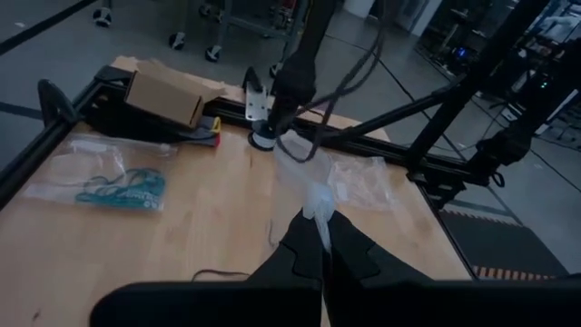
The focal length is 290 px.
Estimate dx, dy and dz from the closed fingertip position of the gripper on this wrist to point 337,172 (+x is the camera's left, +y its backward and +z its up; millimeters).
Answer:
(-88, -533, 6)

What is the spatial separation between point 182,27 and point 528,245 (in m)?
3.20

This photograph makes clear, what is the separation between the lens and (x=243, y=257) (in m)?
0.41

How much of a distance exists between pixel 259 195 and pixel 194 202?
0.11m

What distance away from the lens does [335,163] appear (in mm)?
665

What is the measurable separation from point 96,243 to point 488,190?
290.9 cm

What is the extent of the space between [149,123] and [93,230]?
21.2 cm

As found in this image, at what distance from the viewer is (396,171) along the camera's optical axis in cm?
74.4

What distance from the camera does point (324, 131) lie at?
2.331 ft

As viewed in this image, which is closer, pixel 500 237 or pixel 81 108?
pixel 81 108

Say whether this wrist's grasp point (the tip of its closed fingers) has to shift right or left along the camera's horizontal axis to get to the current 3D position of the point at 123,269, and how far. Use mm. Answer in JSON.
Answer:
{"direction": "left", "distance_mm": 208}

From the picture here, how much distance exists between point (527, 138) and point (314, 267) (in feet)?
3.11

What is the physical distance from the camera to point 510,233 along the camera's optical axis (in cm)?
208.5

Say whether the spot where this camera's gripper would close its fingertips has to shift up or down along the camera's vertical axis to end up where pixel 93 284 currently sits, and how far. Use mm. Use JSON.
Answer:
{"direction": "down", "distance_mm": 111}

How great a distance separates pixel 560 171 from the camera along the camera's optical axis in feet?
11.89

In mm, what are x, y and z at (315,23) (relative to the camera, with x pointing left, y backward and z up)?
(-42, -531, 259)

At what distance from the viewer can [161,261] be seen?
363 mm

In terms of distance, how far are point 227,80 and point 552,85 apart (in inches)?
81.18

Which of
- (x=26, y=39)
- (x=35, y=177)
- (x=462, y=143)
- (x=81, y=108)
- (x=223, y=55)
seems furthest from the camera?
(x=462, y=143)

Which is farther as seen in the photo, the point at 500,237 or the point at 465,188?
the point at 500,237

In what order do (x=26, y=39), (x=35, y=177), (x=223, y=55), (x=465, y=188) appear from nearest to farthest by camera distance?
(x=35, y=177)
(x=465, y=188)
(x=26, y=39)
(x=223, y=55)

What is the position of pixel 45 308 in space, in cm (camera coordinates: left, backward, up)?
(24.4, -28.8, -14.1)

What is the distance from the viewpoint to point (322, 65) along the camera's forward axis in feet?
11.43

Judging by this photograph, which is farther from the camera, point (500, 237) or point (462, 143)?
point (462, 143)

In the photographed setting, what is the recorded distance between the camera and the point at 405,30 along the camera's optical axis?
6.00 m

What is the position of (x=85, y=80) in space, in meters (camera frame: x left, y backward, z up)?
(1.248, -1.756, 0.517)

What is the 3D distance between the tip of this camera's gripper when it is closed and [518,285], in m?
0.08
